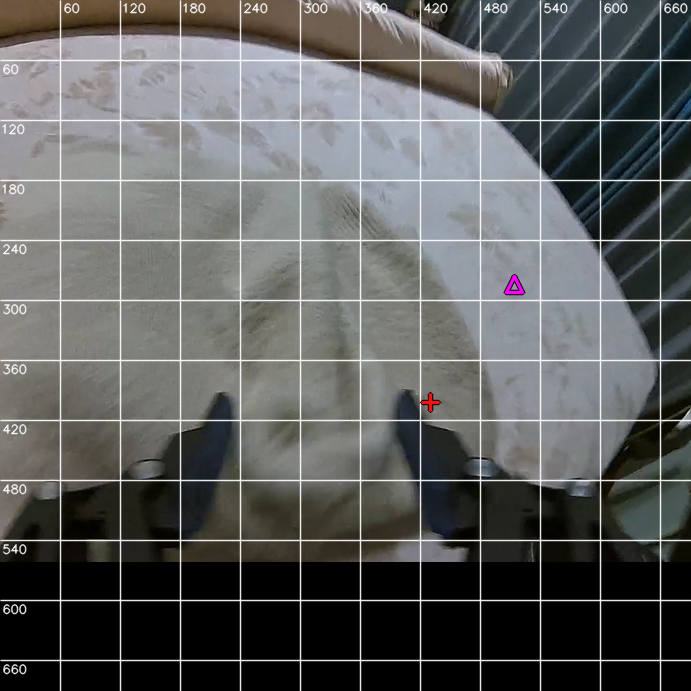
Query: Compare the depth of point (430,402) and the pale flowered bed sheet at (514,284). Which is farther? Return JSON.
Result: {"answer": "pale flowered bed sheet at (514,284)"}
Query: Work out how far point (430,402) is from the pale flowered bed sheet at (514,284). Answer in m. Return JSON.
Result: {"answer_m": 0.266}
